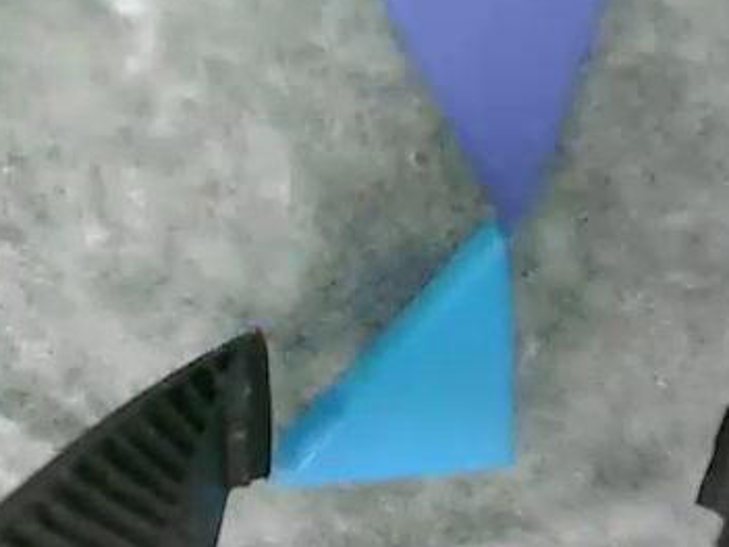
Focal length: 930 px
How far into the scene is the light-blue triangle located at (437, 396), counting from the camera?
Approximately 12.6cm

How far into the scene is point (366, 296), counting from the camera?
Approximately 12.5cm

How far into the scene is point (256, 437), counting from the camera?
Approximately 12.4cm

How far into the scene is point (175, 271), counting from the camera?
Approximately 12.2cm

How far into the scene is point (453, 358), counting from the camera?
Approximately 12.4cm

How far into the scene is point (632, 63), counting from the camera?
Approximately 11.3cm

